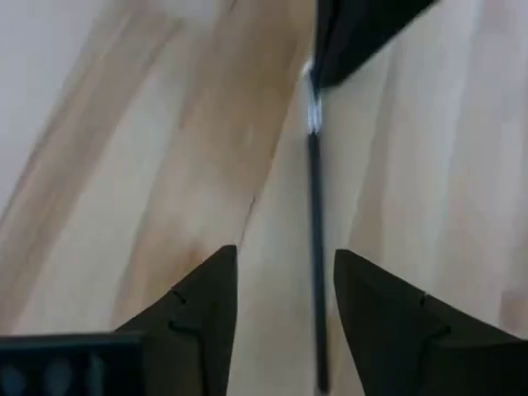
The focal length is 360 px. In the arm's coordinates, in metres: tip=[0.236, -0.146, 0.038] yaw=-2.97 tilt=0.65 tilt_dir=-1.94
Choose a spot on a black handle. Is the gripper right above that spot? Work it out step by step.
Black handle: pixel (318, 220)
Going straight down, the gripper lands at: (252, 265)
Offset right in the picture: about 0.029 m
Offset up in the picture: about 0.019 m
Picture right, in the arm's axes = (cos(yaw), sin(yaw)) = (cos(-2.97), sin(-2.97)) = (-0.985, -0.171)
Picture up, in the arm's axes = (-sin(yaw), cos(yaw)) = (0.171, -0.985)
Move = offset right * picture right + offset up * picture up = 0.029 * (-0.985, -0.171) + 0.019 * (0.171, -0.985) = (-0.025, -0.024) m
Goal = tip + move = (0.236, -0.146) + (-0.025, -0.024) = (0.211, -0.170) m
Distance to move = sqrt((-0.025)^2 + (-0.024)^2) = 0.035 m
Lined up (within 0.02 m)? 0.035 >= 0.02, so no
